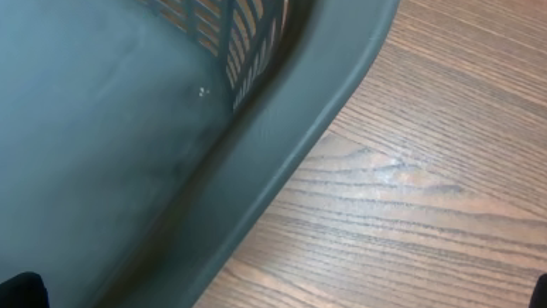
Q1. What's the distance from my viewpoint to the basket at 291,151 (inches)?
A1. 3.3

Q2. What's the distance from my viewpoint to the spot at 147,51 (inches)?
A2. 14.0

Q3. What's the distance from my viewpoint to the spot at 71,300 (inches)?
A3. 13.5

